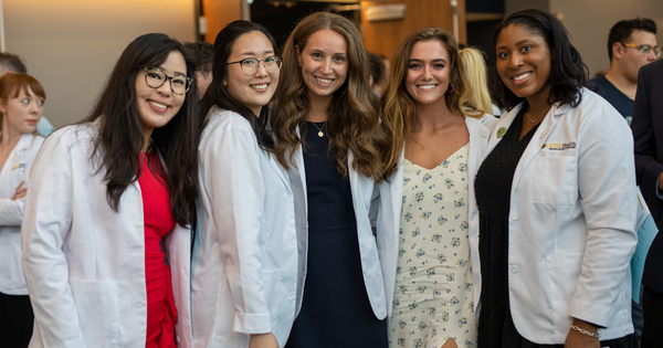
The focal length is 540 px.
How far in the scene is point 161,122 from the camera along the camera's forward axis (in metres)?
1.82

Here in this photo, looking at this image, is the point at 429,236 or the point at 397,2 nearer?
the point at 429,236

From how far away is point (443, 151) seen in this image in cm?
233

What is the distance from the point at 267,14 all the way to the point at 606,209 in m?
4.19

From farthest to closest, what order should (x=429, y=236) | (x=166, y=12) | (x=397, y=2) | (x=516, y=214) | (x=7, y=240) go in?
(x=397, y=2) → (x=166, y=12) → (x=7, y=240) → (x=429, y=236) → (x=516, y=214)

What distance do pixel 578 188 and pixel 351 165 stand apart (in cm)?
85

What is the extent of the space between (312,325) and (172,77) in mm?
1109

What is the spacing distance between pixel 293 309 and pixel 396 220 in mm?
548

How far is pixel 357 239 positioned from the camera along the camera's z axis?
2.22 m

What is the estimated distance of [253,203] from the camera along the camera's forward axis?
6.05ft

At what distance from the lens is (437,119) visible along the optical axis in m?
2.46

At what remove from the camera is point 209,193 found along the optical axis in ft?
6.20

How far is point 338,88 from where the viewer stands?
2.35 meters

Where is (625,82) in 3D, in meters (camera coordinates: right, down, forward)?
(2.20, -0.69, 4.04)

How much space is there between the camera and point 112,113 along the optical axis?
1742 mm

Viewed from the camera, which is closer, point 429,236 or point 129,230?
point 129,230

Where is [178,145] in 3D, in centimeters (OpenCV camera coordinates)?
(-54, -10, 192)

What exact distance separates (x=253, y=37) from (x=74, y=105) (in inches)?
112

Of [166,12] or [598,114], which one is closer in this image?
[598,114]

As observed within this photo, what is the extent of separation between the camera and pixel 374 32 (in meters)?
5.90

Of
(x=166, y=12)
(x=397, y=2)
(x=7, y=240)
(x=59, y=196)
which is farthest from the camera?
(x=397, y=2)

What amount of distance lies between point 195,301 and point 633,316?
2514mm

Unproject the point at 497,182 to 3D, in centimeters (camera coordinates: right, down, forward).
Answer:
(62, 3, 202)
